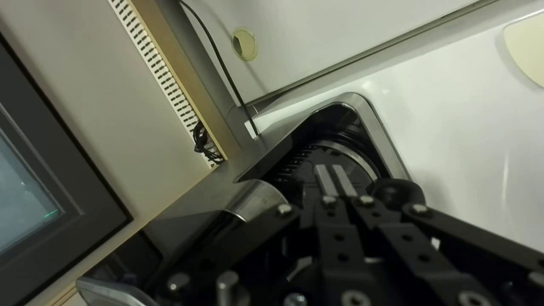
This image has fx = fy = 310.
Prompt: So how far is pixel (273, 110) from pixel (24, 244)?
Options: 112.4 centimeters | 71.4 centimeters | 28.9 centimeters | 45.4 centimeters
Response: 45.4 centimeters

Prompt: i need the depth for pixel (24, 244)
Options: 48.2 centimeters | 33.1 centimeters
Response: 48.2 centimeters

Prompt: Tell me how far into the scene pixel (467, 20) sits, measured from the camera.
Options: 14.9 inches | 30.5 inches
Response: 14.9 inches

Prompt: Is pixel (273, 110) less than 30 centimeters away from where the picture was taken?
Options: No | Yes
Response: No

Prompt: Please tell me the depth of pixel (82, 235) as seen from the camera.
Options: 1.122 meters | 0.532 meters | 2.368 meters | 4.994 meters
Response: 0.532 meters

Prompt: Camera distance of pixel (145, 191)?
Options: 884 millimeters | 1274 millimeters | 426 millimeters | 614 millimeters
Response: 614 millimeters

